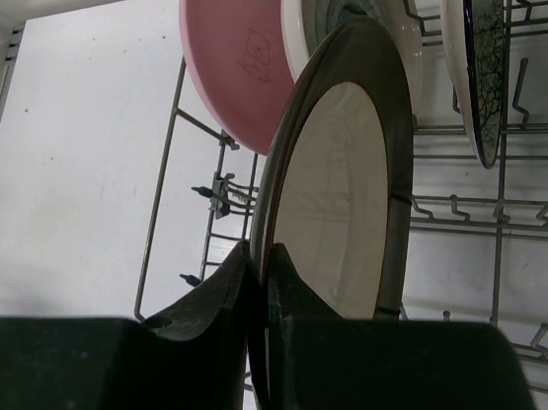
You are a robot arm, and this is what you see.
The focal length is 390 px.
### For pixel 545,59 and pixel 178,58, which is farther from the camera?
Pixel 178,58

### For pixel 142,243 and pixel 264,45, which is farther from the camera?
Pixel 142,243

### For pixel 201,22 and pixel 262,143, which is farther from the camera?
Pixel 262,143

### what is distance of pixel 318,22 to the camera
Around 276 millimeters

